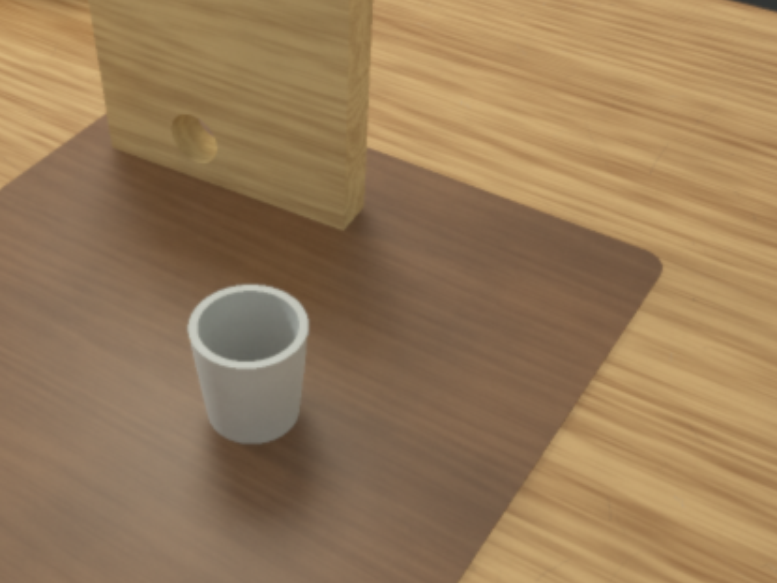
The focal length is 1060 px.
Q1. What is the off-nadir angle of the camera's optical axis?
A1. 48 degrees

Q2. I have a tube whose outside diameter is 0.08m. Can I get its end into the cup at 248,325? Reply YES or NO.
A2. NO

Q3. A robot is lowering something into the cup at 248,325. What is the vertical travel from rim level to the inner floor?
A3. 0.05m

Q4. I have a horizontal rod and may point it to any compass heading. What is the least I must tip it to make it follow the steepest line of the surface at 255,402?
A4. 85 degrees

